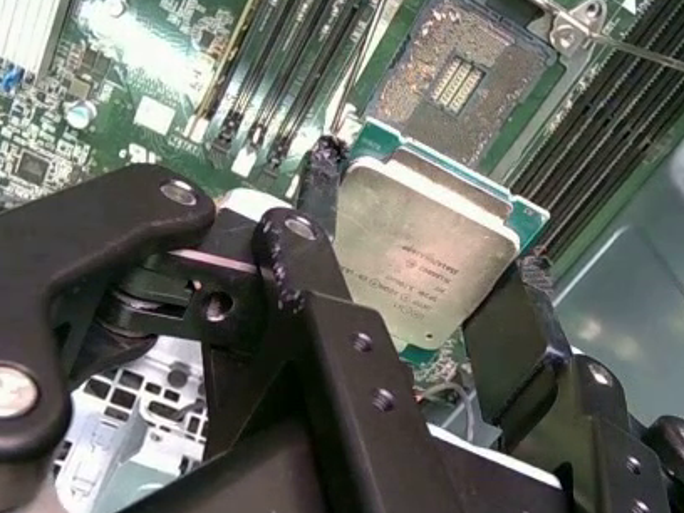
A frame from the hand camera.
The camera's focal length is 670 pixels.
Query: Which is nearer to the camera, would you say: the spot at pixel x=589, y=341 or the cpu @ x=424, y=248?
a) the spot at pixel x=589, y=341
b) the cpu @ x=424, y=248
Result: b) the cpu @ x=424, y=248
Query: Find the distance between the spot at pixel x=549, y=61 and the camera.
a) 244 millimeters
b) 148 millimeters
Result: a) 244 millimeters
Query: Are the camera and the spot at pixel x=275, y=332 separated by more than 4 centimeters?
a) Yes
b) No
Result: a) Yes
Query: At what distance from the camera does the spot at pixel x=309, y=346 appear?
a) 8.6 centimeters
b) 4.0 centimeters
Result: a) 8.6 centimeters
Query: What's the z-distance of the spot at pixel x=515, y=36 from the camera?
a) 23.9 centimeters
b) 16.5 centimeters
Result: a) 23.9 centimeters
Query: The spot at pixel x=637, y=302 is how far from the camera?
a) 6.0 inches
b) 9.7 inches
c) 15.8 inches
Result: b) 9.7 inches
